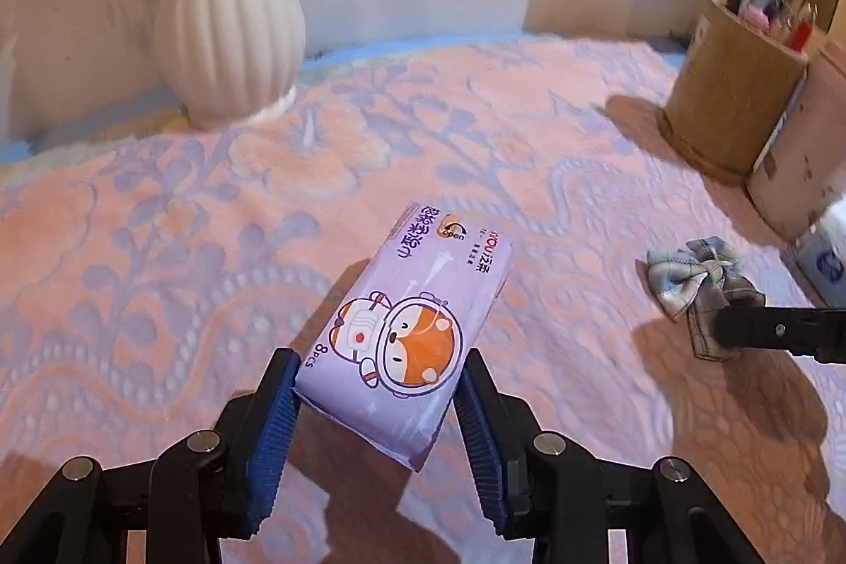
Q1. For a two-finger grasp, how wide is the purple tissue pack?
A1. approx. 3.5cm

Q2. How far is the purple tissue pack from where the picture was taken?
A2. approx. 10.5cm

Q3. Estimate depth: the pink patterned blanket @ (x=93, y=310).
A3. approx. 16.2cm

